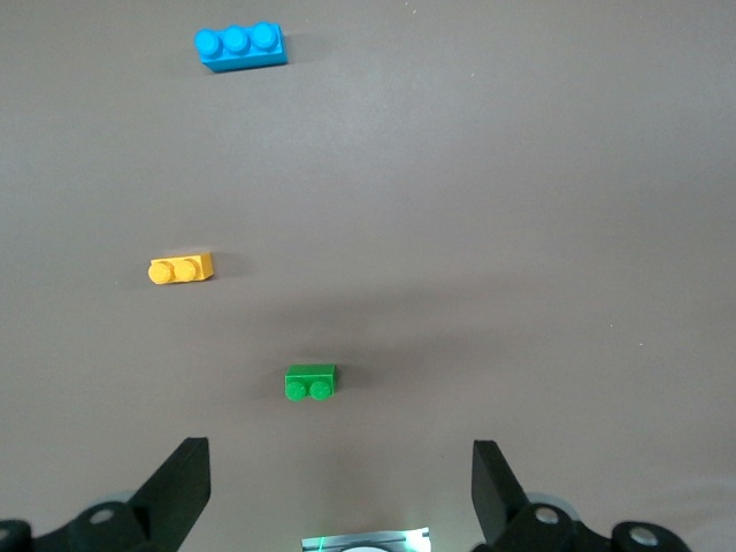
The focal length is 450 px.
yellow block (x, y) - [181, 269]
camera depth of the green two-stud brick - 57.6 cm.
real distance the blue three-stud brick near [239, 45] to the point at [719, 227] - 64.5 cm.
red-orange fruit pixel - No red-orange fruit visible.
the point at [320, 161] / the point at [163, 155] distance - 19.8 cm.
